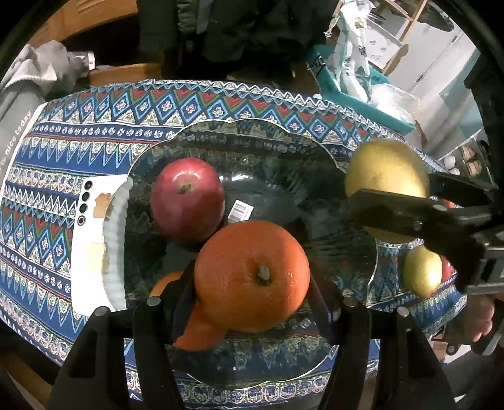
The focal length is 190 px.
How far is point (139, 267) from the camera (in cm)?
16.2
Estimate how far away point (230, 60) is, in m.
0.352
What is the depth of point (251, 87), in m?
0.241
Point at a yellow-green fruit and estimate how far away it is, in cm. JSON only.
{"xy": [384, 164], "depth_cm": 8.5}
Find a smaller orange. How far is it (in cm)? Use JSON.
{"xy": [202, 333], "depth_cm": 11.2}
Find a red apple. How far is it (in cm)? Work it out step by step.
Position in the image: (188, 197)
Edges: (185, 158), (190, 243)
Span in pixels = sqrt((190 - 185)**2 + (243 - 158)**2) = 85 px
Real span ~ 7.0 cm
Distance from the camera = focal length * real span / span in pixels = 190 * 7.0 / 85 = 15.6 cm
